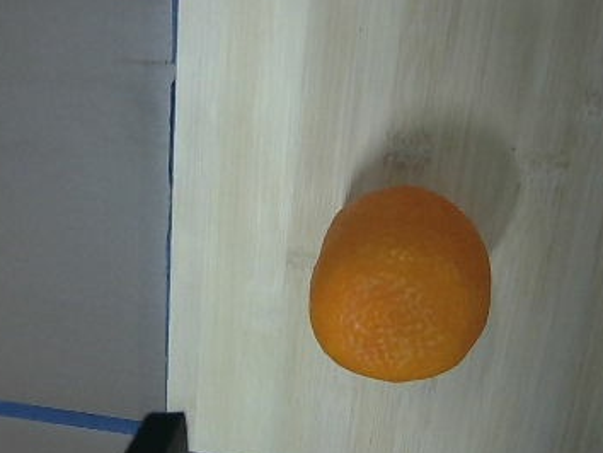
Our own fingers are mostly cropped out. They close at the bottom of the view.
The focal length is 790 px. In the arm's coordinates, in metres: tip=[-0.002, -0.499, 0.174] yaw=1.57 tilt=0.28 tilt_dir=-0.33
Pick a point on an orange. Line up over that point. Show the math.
Orange: at (401, 280)
Spot straight below the gripper: (430, 147)
Error right in the image ≈ -0.008 m
Error up in the image ≈ -0.023 m
Image right, in the arm's axes = (cos(yaw), sin(yaw)) = (cos(1.57), sin(1.57)) = (0.001, 1.000)
Image up, in the arm's axes = (-sin(yaw), cos(yaw)) = (-1.000, 0.001)
Move = error right × image right + error up × image up = -0.008 × (0.001, 1.000) + (-0.023) × (-1.000, 0.001) = (0.023, -0.008) m
Target = tip + move = (-0.002, -0.499) + (0.023, -0.008) = (0.021, -0.507) m
Distance to move = √(0.023² + (-0.008)²) = 0.024 m
Lined up before the move (within 0.02 m)? 0.024 ≥ 0.02, so no
